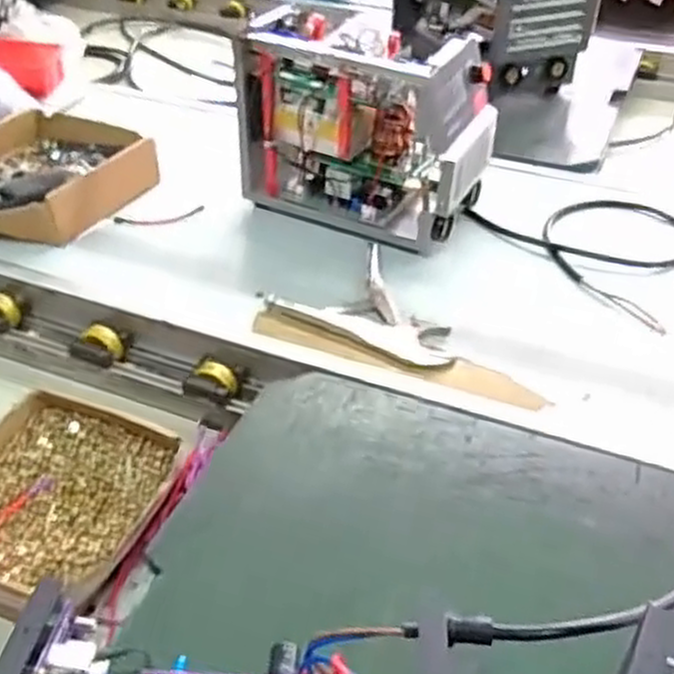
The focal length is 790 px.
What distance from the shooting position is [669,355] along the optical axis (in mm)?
830

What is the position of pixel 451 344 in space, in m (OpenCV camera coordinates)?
(0.121, 0.008, 0.841)

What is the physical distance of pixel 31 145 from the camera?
45.85 inches

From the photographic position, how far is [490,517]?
2.179 feet

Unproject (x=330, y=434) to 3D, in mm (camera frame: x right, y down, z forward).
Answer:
(-7, 90, 734)

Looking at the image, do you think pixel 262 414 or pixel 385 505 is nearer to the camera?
pixel 385 505

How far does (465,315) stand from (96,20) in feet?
4.76

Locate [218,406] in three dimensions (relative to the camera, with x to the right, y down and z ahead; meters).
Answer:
(-0.126, 0.074, 0.839)

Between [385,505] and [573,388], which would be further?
[573,388]

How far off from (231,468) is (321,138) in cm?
48.5

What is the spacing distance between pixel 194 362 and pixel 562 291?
428 mm

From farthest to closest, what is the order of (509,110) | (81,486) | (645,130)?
(645,130)
(509,110)
(81,486)

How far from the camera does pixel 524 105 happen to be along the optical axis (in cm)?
131.5

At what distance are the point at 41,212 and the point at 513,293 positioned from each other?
57.1 centimetres

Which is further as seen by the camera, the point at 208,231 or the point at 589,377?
the point at 208,231

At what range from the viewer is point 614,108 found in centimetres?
136.4

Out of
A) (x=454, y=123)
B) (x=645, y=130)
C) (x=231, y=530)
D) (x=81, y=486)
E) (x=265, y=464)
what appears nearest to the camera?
(x=231, y=530)

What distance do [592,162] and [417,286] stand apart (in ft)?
1.45

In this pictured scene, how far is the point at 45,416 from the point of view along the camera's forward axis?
2.695ft

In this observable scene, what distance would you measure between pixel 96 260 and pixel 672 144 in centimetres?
103.7

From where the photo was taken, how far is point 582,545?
2.101 feet

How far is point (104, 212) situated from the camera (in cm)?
102.3

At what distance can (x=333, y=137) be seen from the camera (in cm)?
99.2
